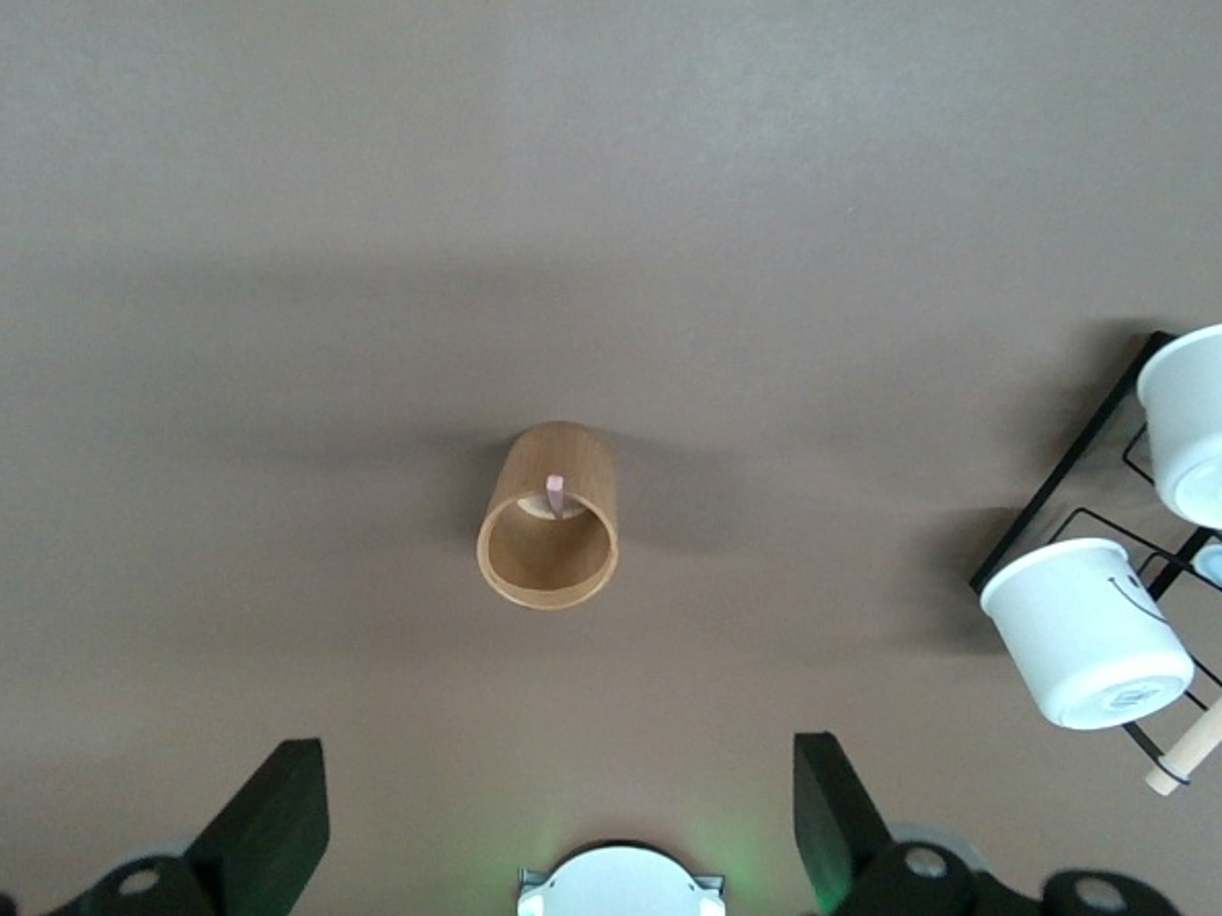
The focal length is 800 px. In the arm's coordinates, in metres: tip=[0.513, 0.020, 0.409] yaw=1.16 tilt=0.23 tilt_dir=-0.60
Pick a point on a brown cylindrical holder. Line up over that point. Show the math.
Brown cylindrical holder: at (545, 557)
Where the gripper would land: (619, 348)
Gap right in the picture ≈ -0.049 m
Gap up in the picture ≈ -0.127 m
Picture right, in the arm's axes = (cos(yaw), sin(yaw)) = (cos(1.16), sin(1.16)) = (0.399, 0.917)
Picture up, in the arm's axes = (-sin(yaw), cos(yaw)) = (-0.917, 0.399)
Move = gap right × picture right + gap up × picture up = -0.049 × (0.399, 0.917) + (-0.127) × (-0.917, 0.399) = (0.097, -0.096) m
Goal = tip + move = (0.513, 0.020) + (0.097, -0.096) = (0.610, -0.076) m
Length of the move = √(0.097² + (-0.096)²) = 0.136 m
Lined up before moving (within 0.02 m)? 0.136 ≥ 0.02, so no
